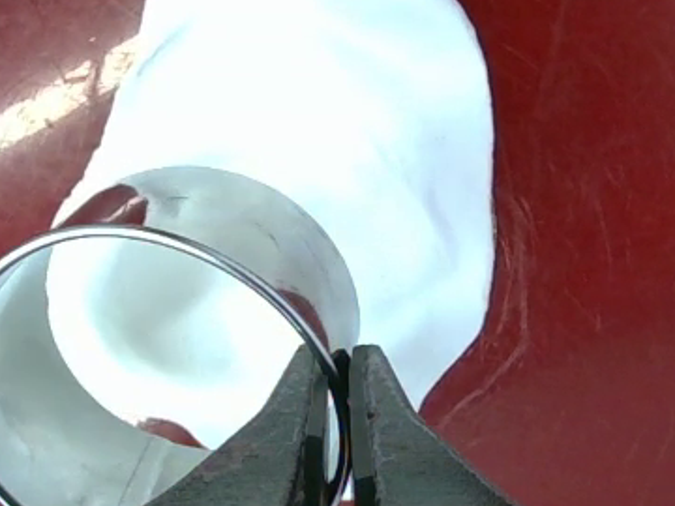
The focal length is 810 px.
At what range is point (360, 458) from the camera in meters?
0.09

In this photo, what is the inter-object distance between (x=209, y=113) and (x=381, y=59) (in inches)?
1.49

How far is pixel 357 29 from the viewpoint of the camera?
164 millimetres

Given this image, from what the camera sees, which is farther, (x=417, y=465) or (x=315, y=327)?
(x=315, y=327)

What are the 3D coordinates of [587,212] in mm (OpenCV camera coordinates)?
(59, -9, 187)

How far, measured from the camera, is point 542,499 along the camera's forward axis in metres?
0.21

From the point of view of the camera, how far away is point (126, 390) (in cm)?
16.3

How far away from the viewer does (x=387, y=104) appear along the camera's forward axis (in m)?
0.17

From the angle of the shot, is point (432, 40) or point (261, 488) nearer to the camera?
point (261, 488)

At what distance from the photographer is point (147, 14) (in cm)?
16.8

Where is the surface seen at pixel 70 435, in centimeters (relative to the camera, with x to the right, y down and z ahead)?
(-5.2, 3.5, 15.9)

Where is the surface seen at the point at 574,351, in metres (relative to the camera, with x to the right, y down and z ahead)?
(0.058, 0.024, 0.196)

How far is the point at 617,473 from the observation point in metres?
0.21

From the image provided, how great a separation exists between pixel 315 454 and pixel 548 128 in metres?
0.11

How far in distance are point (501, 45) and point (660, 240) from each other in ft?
0.20

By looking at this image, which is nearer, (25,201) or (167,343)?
(167,343)

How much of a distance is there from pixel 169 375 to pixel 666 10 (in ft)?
0.43

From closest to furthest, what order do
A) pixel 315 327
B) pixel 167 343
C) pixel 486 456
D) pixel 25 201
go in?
pixel 315 327 < pixel 167 343 < pixel 25 201 < pixel 486 456

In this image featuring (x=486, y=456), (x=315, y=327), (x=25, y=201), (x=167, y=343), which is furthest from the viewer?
(x=486, y=456)

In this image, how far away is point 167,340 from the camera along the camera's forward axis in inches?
6.36

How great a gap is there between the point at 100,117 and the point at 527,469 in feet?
0.44

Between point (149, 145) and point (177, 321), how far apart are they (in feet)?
0.13

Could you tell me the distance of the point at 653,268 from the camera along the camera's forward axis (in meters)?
0.19
